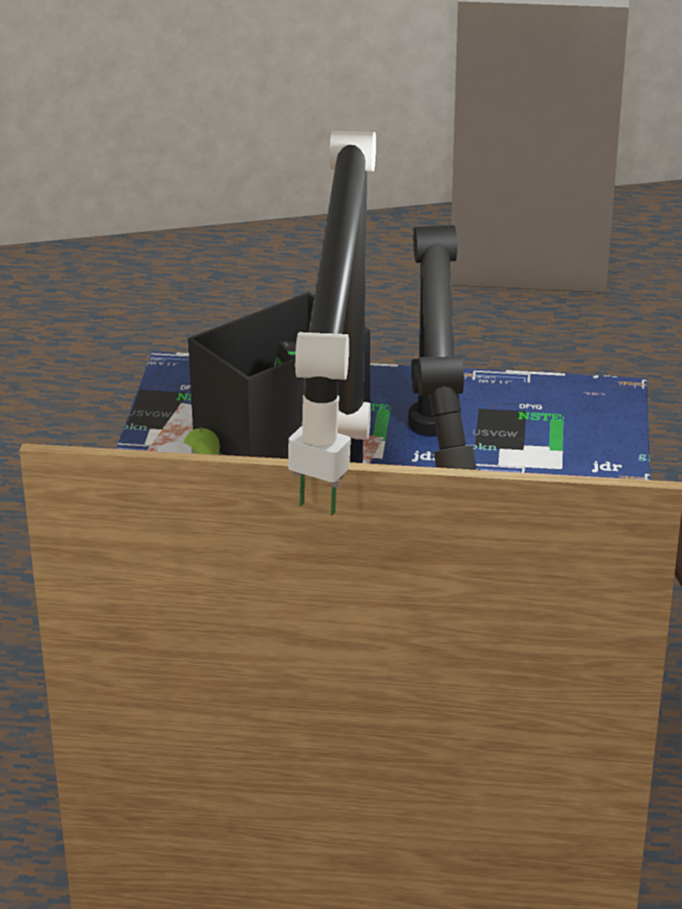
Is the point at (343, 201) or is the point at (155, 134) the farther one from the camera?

the point at (155, 134)

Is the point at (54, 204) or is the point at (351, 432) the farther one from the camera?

the point at (54, 204)

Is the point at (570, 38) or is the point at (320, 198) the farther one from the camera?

the point at (320, 198)

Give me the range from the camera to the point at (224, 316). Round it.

6.1 m

